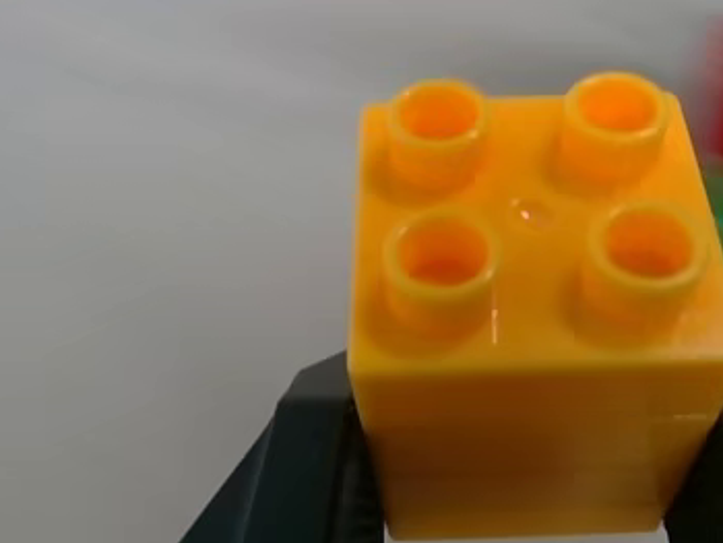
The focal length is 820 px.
From the spot at pixel (x=608, y=525), how far is the spot at pixel (x=577, y=521) in centimeters?
Answer:
0.3
Now find how far the spot at pixel (x=432, y=416) is from the spot at pixel (x=573, y=444). Measure in centimeters.
Answer:
1.4
Depth reading at the spot at pixel (x=432, y=416) in centimeters?
Answer:
7.3
i need the depth for the spot at pixel (x=577, y=521)
Measure in centimeters.
Answer:
8.3
What's the distance from my viewpoint to the spot at pixel (x=573, y=444) in centimeters?
Answer:
7.5
Calculate the distance from the spot at pixel (x=455, y=426) to the spot at pixel (x=664, y=147). Measure in centimeters.
Answer:
3.4
I want to know how far the spot at pixel (x=556, y=304) is from the camera. Measure in centimeters.
Answer:
7.0
